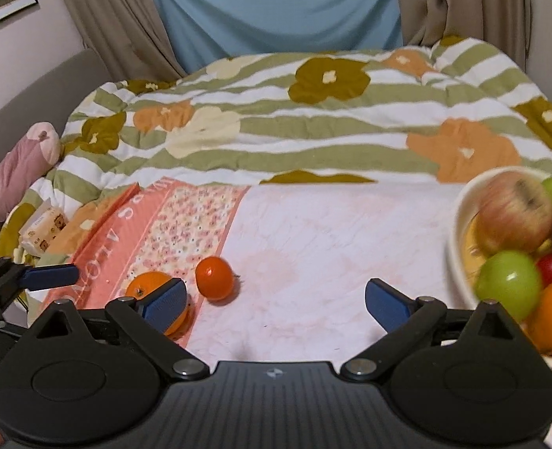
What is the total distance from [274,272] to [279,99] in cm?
71.1

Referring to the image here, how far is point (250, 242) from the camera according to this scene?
288 millimetres

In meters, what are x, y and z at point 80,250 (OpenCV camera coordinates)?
(-0.229, 0.033, 0.289)

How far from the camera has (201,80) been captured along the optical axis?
1.127 metres

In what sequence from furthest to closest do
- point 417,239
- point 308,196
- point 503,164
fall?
point 503,164 → point 308,196 → point 417,239

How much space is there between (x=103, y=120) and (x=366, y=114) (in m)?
0.929

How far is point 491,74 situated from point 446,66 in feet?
0.599

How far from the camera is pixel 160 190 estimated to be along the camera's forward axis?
1.273 feet

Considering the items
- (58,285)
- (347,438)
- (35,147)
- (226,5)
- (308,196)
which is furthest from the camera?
(226,5)

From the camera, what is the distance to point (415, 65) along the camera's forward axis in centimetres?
82.7

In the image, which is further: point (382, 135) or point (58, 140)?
point (58, 140)

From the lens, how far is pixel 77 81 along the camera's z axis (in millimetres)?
1048

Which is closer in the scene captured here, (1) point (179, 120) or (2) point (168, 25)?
(1) point (179, 120)

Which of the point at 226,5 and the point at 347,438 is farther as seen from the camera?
the point at 226,5

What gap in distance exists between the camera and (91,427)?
0.113 feet

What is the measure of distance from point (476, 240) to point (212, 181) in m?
0.590

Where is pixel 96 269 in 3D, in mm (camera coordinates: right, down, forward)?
(-212, 55, 299)

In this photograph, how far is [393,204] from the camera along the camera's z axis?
0.276m

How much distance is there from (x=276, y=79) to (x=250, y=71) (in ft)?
0.500

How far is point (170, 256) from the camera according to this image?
0.299 meters

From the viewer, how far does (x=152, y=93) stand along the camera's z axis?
1115mm

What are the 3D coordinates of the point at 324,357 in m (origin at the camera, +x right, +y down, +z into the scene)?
(0.035, 0.098, 0.199)

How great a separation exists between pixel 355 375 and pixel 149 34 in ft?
5.118
